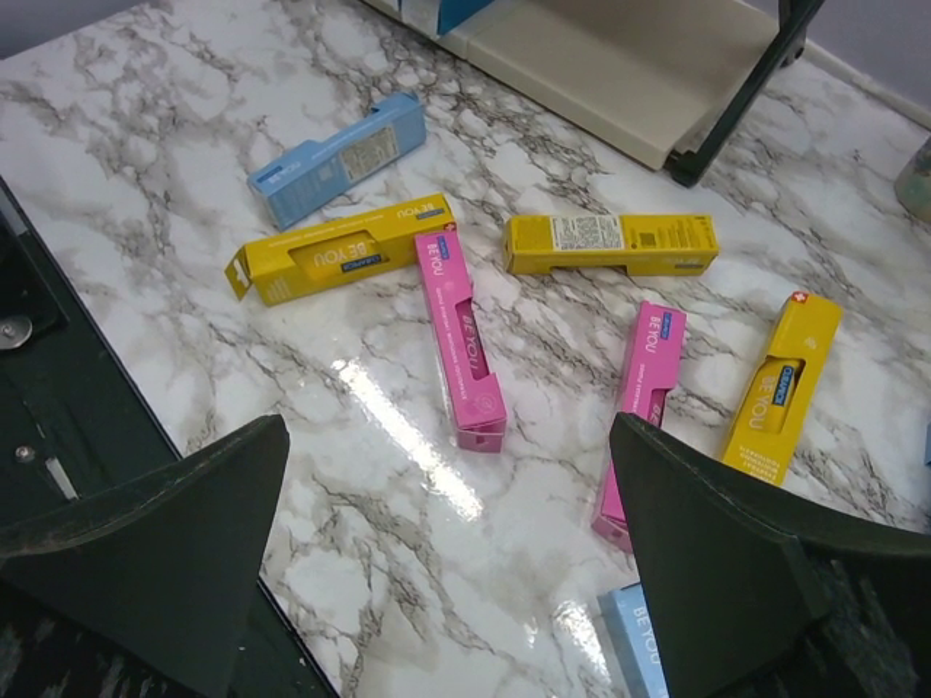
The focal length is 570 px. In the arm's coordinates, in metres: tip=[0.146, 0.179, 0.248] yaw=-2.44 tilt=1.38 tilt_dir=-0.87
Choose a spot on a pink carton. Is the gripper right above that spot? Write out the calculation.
Pink carton: at (480, 415)
Where the gripper would land: (453, 569)
Error right in the picture ~ 0.017 m
Error up in the picture ~ 0.088 m
Picture right, in the arm's axes = (cos(yaw), sin(yaw)) = (cos(-2.44), sin(-2.44)) = (-0.764, -0.645)
Picture up, in the arm's axes = (-sin(yaw), cos(yaw)) = (0.645, -0.764)
Move = error right * picture right + error up * picture up = 0.017 * (-0.764, -0.645) + 0.088 * (0.645, -0.764) = (0.044, -0.078) m
Goal = tip + move = (0.146, 0.179) + (0.044, -0.078) = (0.190, 0.101) m
Length of the move = sqrt(0.044**2 + (-0.078)**2) = 0.090 m
Lined up (within 0.02 m)? 0.090 >= 0.02, so no
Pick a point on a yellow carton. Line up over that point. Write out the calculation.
Yellow carton: at (309, 261)
Where the gripper would land: (453, 569)
Error right in the picture ~ -0.111 m
Error up in the picture ~ 0.218 m
Picture right, in the arm's axes = (cos(yaw), sin(yaw)) = (cos(-2.44), sin(-2.44)) = (-0.764, -0.645)
Picture up, in the arm's axes = (-sin(yaw), cos(yaw)) = (0.645, -0.764)
Move = error right * picture right + error up * picture up = -0.111 * (-0.764, -0.645) + 0.218 * (0.645, -0.764) = (0.225, -0.095) m
Goal = tip + move = (0.146, 0.179) + (0.225, -0.095) = (0.371, 0.084) m
Length of the move = sqrt(0.225**2 + (-0.095)**2) = 0.244 m
Already lined up (within 0.02 m)? 0.244 >= 0.02, so no
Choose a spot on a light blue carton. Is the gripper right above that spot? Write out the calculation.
Light blue carton: at (312, 173)
Where the gripper would land: (453, 569)
Error right in the picture ~ -0.117 m
Error up in the picture ~ 0.299 m
Picture right, in the arm's axes = (cos(yaw), sin(yaw)) = (cos(-2.44), sin(-2.44)) = (-0.764, -0.645)
Picture up, in the arm's axes = (-sin(yaw), cos(yaw)) = (0.645, -0.764)
Move = error right * picture right + error up * picture up = -0.117 * (-0.764, -0.645) + 0.299 * (0.645, -0.764) = (0.282, -0.153) m
Goal = tip + move = (0.146, 0.179) + (0.282, -0.153) = (0.428, 0.026) m
Length of the move = sqrt(0.282**2 + (-0.153)**2) = 0.321 m
Lined up (within 0.02 m)? 0.321 >= 0.02, so no
